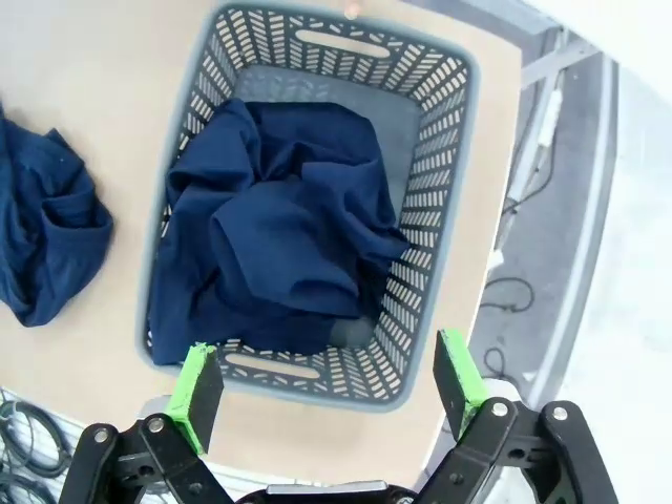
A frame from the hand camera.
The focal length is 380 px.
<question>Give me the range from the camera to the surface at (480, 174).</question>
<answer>40.3 centimetres.</answer>
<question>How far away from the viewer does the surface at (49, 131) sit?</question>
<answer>33.2 centimetres.</answer>
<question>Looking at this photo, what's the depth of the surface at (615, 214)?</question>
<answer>126.4 centimetres.</answer>
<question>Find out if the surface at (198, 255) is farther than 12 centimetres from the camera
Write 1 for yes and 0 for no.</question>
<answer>1</answer>
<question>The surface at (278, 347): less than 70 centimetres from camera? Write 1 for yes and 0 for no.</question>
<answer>1</answer>
